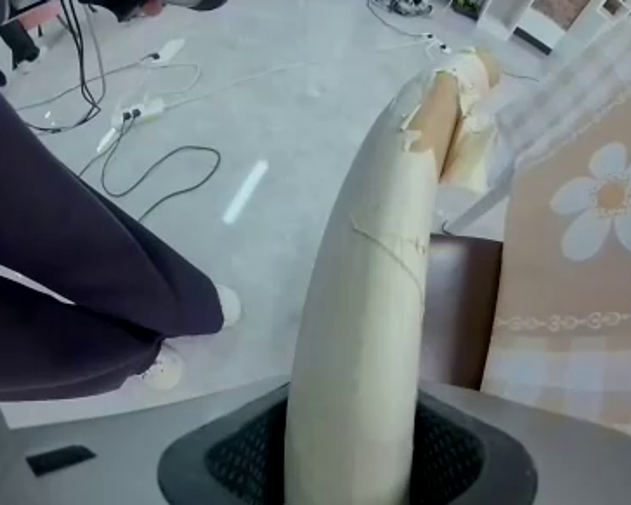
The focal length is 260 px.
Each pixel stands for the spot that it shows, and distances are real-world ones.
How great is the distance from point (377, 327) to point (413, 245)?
27 mm

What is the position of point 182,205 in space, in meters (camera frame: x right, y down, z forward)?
(-0.425, -0.147, 0.795)

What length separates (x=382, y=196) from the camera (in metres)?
0.081

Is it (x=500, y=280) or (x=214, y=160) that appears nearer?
(x=500, y=280)

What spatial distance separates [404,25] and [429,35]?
0.206 meters

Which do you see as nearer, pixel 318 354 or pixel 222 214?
pixel 318 354

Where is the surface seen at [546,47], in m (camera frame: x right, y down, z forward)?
(2.369, -2.232, 1.665)

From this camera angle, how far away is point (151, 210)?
778 mm

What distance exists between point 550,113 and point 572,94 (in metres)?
0.063

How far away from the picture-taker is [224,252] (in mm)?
758

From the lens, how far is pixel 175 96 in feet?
3.123

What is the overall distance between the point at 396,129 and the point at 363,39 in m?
1.697

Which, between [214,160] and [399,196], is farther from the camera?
[214,160]

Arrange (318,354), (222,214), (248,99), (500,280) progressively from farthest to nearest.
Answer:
(248,99)
(222,214)
(500,280)
(318,354)

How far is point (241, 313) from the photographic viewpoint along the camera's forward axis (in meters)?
0.704

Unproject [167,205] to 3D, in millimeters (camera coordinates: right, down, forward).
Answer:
(-478, -148, 790)

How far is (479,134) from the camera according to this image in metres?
0.096

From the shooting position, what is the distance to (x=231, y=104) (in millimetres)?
962

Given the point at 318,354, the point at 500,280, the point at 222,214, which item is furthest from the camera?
the point at 222,214

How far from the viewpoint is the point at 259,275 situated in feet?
2.444

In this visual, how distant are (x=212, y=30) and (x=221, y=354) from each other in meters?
1.601

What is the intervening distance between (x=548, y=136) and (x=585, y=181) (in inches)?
6.79

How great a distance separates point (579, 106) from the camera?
0.926ft
